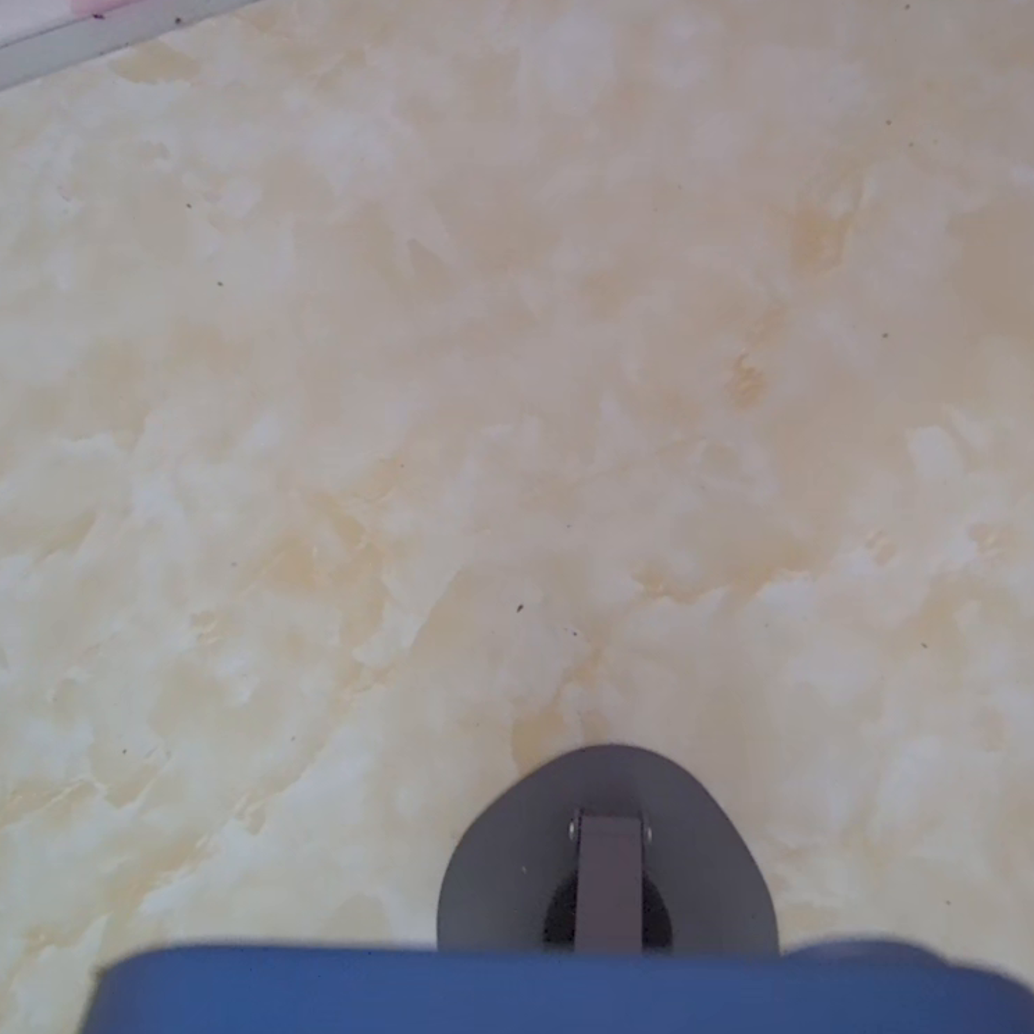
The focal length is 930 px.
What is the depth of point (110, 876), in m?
0.250
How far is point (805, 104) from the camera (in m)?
0.291
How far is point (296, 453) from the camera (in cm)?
27.4
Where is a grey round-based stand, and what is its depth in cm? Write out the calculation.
Position in the image: (605, 794)
Edge pixels: (456, 846), (749, 851)
Apparent size = √((749 − 456)² + (851 − 846)²) = 293 px
Real size ≈ 7.7 cm
Depth = focal length × real size / apparent size = 930 × 7.7 / 293 = 24.4 cm
